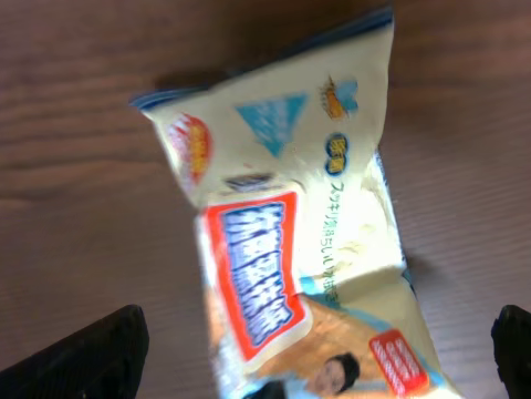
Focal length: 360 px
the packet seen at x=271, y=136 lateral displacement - 0.8in to the left.
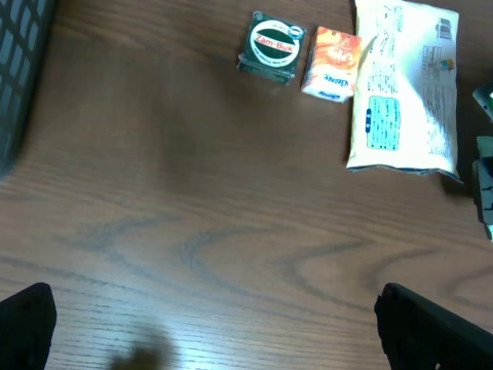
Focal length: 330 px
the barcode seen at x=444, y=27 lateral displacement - 10.4in to the right.
